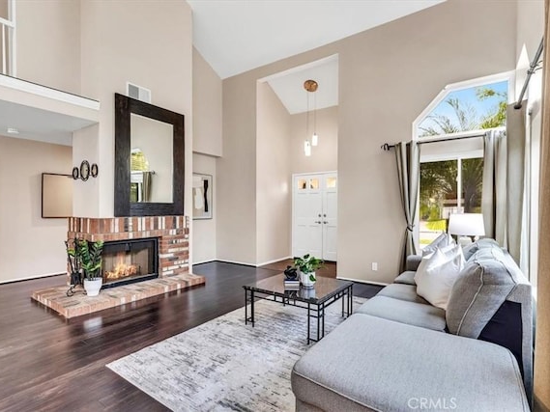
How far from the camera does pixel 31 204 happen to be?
5.25m

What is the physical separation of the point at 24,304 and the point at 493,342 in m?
4.97

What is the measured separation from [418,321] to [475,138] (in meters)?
3.21

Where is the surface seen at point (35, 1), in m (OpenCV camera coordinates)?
(-3.07, -2.62, 3.82)

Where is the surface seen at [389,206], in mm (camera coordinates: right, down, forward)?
(1796, 0, 4872)

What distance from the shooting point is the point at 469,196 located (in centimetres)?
432

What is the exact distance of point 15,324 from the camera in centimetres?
321

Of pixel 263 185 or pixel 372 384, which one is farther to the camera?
pixel 263 185

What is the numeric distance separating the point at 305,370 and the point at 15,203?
19.2 ft

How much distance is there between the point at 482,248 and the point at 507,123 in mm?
1758

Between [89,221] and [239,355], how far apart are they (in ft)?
9.88

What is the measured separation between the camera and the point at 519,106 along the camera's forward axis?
3375 mm

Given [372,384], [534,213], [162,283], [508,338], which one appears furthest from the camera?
[162,283]

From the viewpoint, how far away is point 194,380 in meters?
2.23

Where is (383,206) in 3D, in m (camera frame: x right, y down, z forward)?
(1.73, 0.00, 4.93)

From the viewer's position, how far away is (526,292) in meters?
1.75

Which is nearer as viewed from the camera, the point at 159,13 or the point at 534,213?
the point at 534,213

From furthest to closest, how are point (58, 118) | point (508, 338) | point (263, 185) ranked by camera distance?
point (263, 185) → point (58, 118) → point (508, 338)

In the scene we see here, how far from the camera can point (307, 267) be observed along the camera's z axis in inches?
123

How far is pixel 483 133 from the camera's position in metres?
4.12

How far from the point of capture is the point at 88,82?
411 cm

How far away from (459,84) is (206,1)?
428 cm

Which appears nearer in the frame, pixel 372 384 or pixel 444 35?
pixel 372 384
